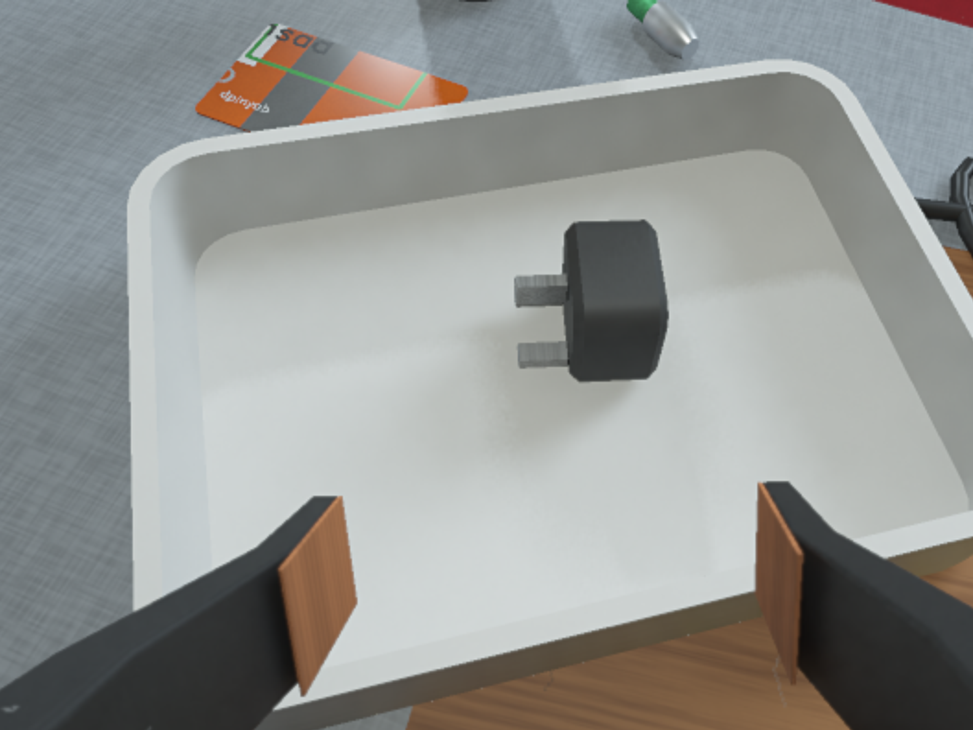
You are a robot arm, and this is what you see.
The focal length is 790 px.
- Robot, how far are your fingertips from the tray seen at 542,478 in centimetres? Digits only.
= 8.0
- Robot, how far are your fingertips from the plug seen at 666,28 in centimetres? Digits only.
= 24.0
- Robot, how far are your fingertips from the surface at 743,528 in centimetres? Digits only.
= 9.2
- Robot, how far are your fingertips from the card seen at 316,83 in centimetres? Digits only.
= 23.3
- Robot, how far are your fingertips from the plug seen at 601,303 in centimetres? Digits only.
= 8.5
